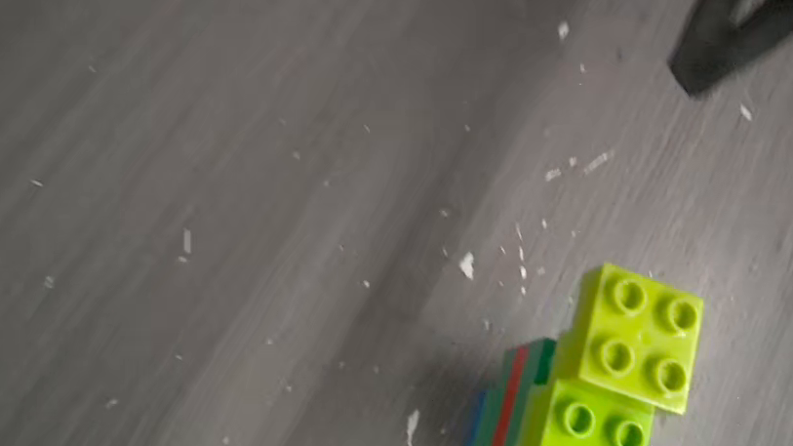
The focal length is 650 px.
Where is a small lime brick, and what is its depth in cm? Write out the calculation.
Pixel: (629, 345)
Edge pixels: (575, 318), (695, 356)
Apparent size = sqrt((695 - 575)^2 + (356 - 318)^2) = 126 px
Actual size: about 3.4 cm
Distance = focal length * actual size / apparent size = 650 * 3.4 / 126 = 17.5 cm
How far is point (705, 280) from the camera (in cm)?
34.1
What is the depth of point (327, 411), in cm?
29.0
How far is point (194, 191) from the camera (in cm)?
30.3
